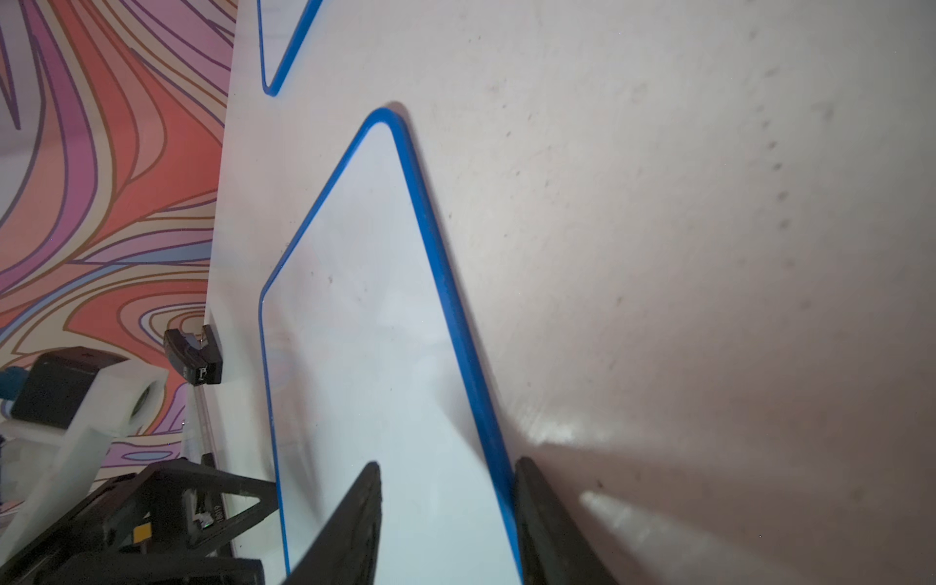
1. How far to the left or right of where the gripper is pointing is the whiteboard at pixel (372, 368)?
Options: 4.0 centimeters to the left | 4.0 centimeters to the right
4.0 centimeters to the left
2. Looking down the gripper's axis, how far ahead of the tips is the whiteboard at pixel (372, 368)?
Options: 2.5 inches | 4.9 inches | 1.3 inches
2.5 inches
